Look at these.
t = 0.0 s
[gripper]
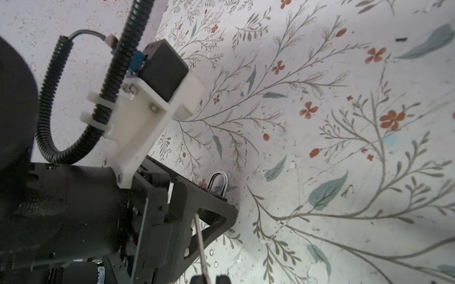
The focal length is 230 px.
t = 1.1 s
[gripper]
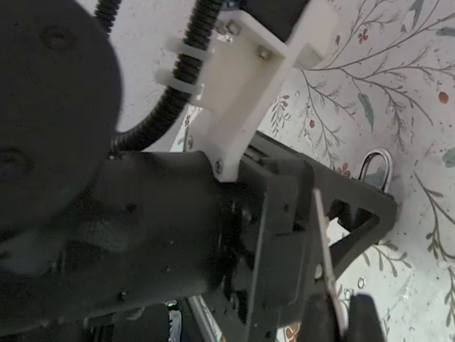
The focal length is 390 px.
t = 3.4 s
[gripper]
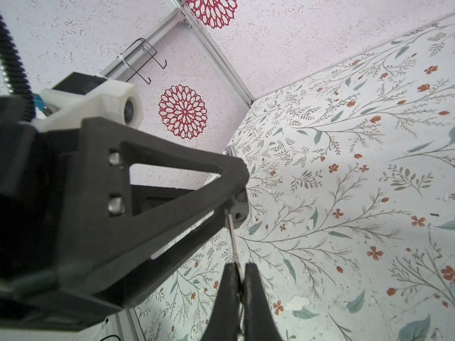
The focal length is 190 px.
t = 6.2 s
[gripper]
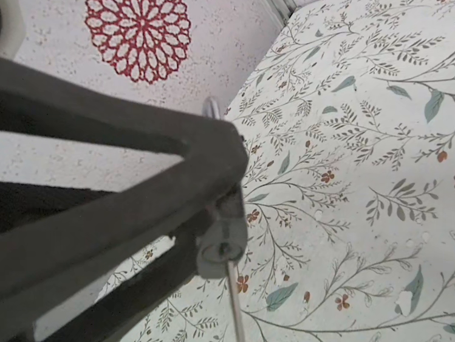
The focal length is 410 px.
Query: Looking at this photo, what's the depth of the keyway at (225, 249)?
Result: 11.2 cm
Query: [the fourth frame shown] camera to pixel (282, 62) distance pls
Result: 61.8 cm
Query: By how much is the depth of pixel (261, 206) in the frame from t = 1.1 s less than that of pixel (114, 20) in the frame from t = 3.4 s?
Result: 39.3 cm
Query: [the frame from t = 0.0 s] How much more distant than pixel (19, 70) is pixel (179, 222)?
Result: 7.2 cm
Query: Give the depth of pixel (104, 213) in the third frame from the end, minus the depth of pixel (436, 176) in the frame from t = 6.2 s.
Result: -16.1 cm
